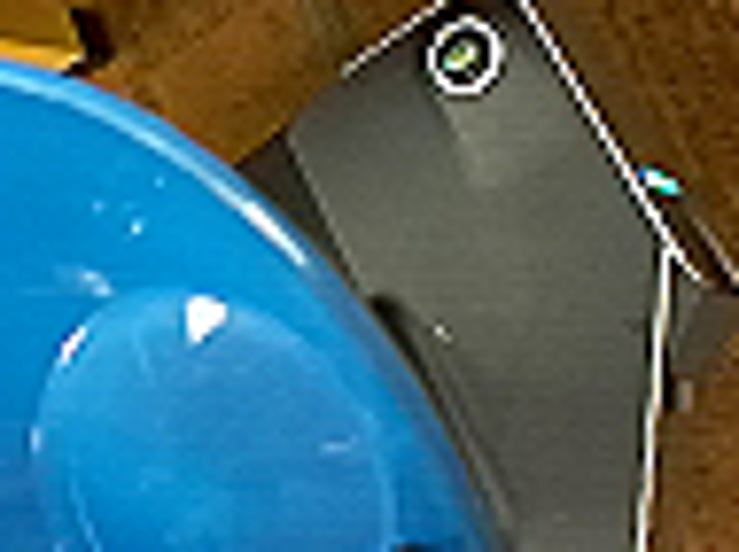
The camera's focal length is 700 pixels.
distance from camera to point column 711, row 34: 719 millimeters.
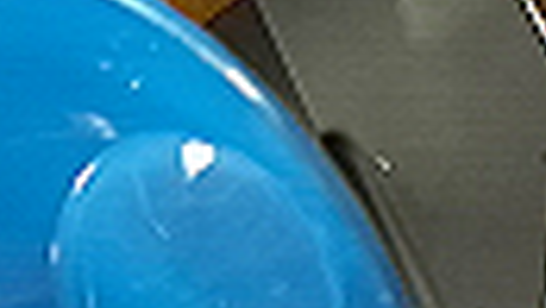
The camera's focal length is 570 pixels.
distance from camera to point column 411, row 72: 512 millimeters.
